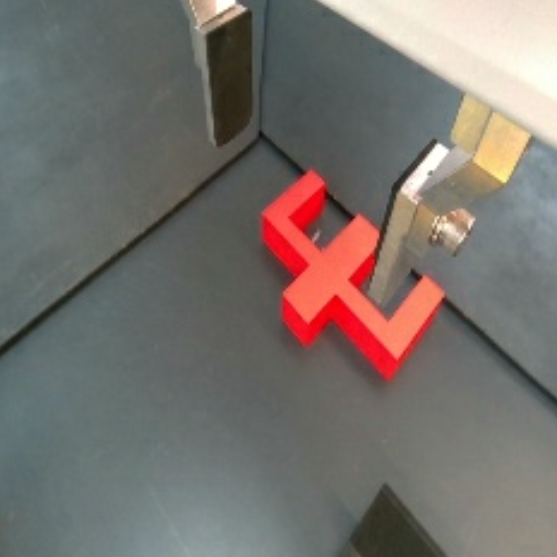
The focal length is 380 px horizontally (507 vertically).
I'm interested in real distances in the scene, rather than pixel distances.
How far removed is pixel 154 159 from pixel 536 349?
14.34 inches

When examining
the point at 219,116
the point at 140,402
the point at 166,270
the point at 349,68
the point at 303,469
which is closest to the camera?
the point at 219,116

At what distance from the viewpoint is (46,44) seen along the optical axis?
1.037ft

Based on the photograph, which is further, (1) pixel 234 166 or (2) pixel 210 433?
(1) pixel 234 166

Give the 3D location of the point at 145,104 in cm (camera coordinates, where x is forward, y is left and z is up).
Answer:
(36.2, 13.0, 12.8)

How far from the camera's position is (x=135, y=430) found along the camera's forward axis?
29.1 cm

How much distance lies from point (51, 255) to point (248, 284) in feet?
0.573

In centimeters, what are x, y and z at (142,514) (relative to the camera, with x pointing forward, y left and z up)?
(26.5, 9.6, -12.5)

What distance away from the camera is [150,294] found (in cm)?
34.7

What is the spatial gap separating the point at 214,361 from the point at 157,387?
0.049 metres

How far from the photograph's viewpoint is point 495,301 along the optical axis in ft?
1.048

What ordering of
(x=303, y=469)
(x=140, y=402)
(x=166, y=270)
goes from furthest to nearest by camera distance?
(x=166, y=270) → (x=140, y=402) → (x=303, y=469)

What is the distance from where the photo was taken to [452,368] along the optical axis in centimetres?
31.7

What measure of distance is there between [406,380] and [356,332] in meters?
0.051

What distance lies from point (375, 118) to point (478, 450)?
0.239 meters

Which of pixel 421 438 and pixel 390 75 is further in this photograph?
pixel 390 75

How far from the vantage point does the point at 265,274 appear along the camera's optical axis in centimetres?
35.8

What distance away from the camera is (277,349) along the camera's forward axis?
32.3 cm

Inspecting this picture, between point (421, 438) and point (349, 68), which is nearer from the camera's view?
point (421, 438)

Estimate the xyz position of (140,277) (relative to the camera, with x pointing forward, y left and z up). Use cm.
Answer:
(35.5, 13.1, 0.1)

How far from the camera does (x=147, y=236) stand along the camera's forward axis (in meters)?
0.378

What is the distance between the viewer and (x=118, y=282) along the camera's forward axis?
35.3 centimetres

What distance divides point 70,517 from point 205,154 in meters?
0.273
